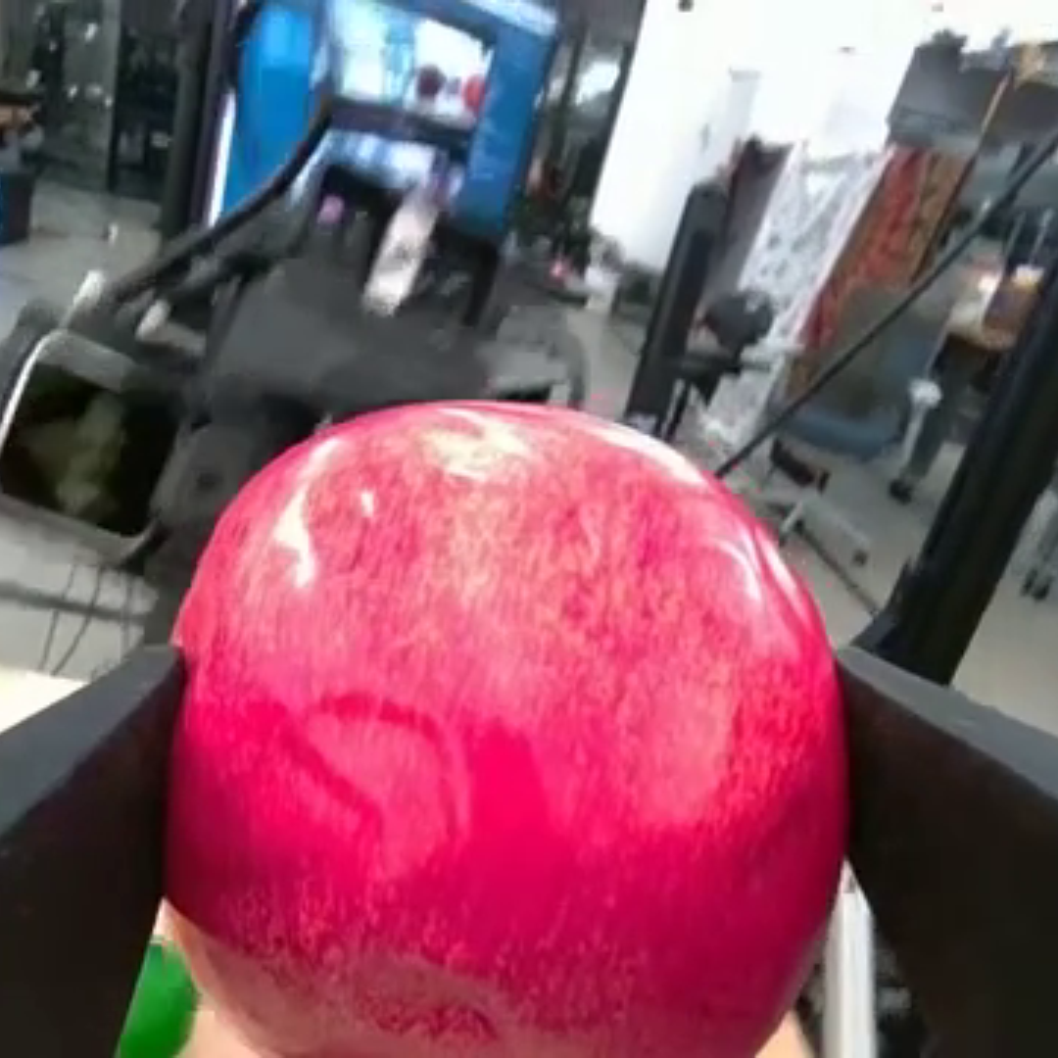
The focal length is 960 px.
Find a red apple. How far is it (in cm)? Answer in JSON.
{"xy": [509, 789], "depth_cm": 8.1}
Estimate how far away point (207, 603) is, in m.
0.10
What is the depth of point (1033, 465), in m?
0.49
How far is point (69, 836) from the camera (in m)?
0.08
